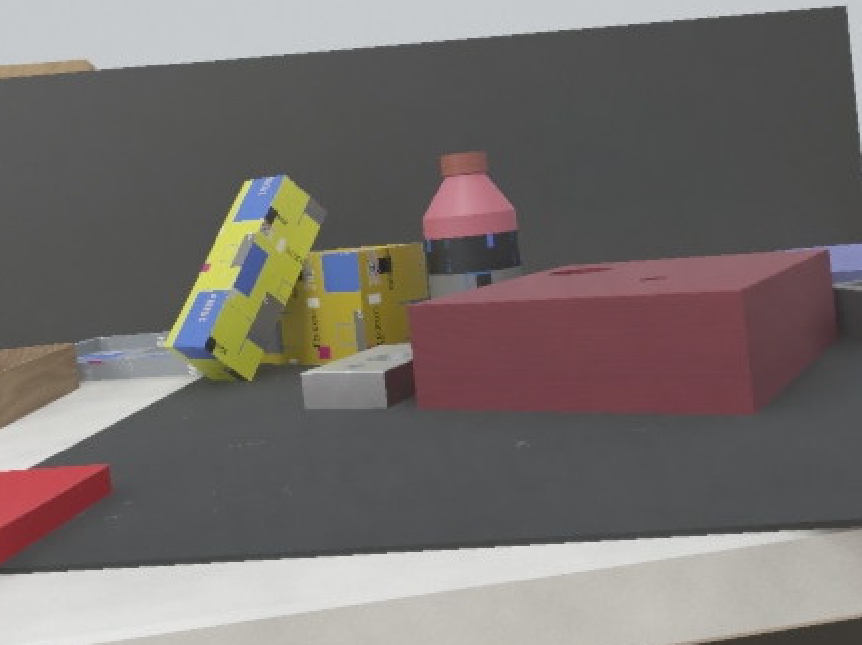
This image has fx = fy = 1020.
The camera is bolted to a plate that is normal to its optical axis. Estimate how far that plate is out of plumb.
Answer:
6 deg
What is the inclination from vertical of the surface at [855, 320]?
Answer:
0 deg
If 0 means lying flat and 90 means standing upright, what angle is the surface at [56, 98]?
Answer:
90 deg
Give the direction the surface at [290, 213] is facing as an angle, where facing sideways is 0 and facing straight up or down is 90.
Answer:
0 deg
